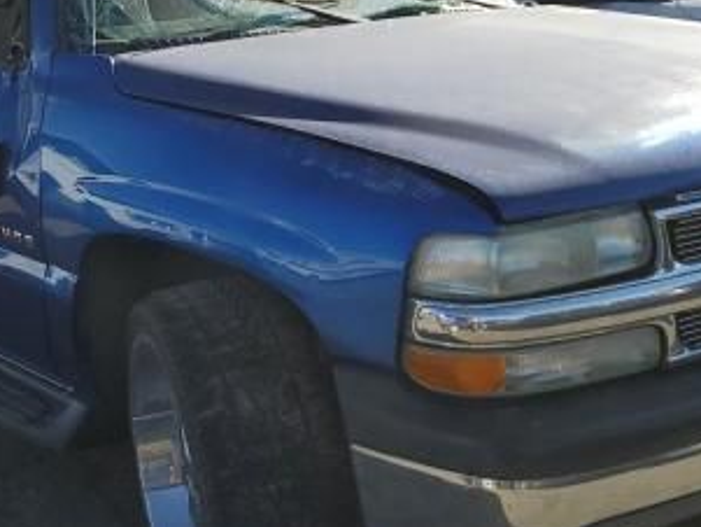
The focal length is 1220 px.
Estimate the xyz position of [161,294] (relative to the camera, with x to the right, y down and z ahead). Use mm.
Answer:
(-412, 69, 2652)

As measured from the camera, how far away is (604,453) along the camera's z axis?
2243mm

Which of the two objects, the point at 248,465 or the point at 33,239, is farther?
the point at 33,239

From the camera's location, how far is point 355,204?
230 cm

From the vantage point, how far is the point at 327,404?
2490mm

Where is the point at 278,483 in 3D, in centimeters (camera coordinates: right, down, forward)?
(-15, 44, 246)

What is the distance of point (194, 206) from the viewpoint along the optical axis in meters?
2.58

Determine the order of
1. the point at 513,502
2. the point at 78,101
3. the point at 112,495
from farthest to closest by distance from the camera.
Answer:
the point at 112,495, the point at 78,101, the point at 513,502

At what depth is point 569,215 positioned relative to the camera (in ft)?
7.45

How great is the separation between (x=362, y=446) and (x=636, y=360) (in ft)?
1.76

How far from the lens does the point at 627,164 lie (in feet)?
7.67

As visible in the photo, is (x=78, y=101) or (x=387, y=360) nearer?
(x=387, y=360)

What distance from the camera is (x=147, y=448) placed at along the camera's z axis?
2951 mm

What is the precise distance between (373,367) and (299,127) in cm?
53

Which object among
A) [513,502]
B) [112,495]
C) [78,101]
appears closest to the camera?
[513,502]

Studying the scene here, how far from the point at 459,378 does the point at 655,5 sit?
4559mm

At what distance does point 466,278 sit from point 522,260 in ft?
0.35

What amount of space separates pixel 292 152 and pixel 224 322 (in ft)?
1.27

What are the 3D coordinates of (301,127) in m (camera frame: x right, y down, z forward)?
(-0.10, -0.28, 2.49)

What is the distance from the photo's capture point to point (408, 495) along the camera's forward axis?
2.28 meters

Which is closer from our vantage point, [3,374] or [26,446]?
[3,374]

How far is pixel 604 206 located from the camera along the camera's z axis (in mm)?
2289

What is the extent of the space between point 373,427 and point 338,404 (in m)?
0.14
